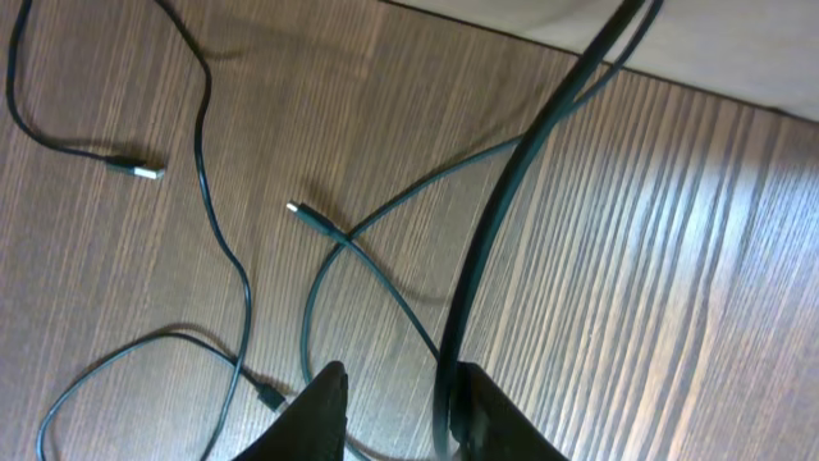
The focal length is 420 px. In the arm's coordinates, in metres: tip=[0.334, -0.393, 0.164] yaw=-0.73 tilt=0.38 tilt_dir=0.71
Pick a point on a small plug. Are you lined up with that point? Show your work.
Small plug: at (129, 165)
Going straight down, the gripper lands at: (393, 269)
Offset right in the picture ≈ -0.160 m
Offset up in the picture ≈ 0.065 m
Picture right, in the arm's axes = (cos(yaw), sin(yaw)) = (cos(-0.73), sin(-0.73)) = (0.745, -0.667)
Picture up, in the arm's axes = (-sin(yaw), cos(yaw)) = (0.667, 0.745)
Move = offset right × picture right + offset up × picture up = -0.160 × (0.745, -0.667) + 0.065 × (0.667, 0.745) = (-0.076, 0.155) m
Goal = tip + move = (0.334, -0.393) + (-0.076, 0.155) = (0.258, -0.238) m
Length of the move = √((-0.076)² + 0.155²) = 0.173 m
Lined up (within 0.02 m)? 0.173 ≥ 0.02, so no
